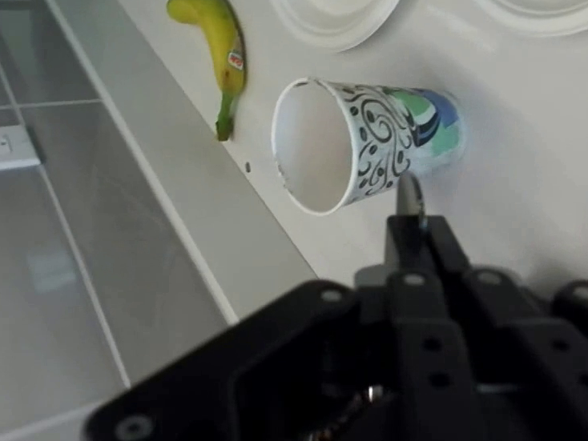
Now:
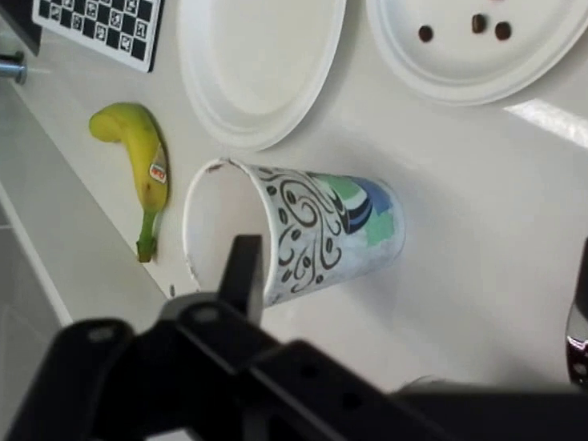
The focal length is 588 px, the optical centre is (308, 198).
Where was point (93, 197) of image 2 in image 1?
[170, 74]
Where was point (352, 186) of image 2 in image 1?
[423, 102]
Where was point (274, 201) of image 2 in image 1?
[356, 120]
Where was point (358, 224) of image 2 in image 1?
[426, 138]
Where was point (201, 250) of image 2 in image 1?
[287, 151]
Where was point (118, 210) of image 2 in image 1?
[198, 92]
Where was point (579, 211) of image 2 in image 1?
out of view
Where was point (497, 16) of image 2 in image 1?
out of view
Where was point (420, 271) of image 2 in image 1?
[477, 178]
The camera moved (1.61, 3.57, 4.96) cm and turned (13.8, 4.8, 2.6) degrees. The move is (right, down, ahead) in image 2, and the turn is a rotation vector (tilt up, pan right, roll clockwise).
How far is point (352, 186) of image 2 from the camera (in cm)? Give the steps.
In image 1: (423, 102)
Lens distortion: small
Without the rotation = (423, 102) rotated by (-13.8, -4.8, -2.6) degrees = (370, 241)
Parallax in y = 241 - 186 = 55 px
Pixels from centre = 241 - 198 = 43 px
Depth = (focal length × move down - pixels from centre × move ahead) / parallax = (588 × 3.57 - 43 × 4.96) / 55 = (2099.16 - 213.28) / 55 = 1885.88 / 55 = 34.3 cm
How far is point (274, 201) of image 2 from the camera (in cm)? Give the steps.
In image 1: (356, 120)
Lens distortion: small
Without the rotation = (356, 120) rotated by (-13.8, -4.8, -2.6) degrees = (306, 261)
Parallax in y = 261 - 201 = 60 px
Pixels from centre = 261 - 198 = 63 px
Depth = (focal length × move down - pixels from centre × move ahead) / parallax = (588 × 3.57 - 63 × 4.96) / 60 = (2099.16 - 312.48) / 60 = 1786.68 / 60 = 29.8 cm
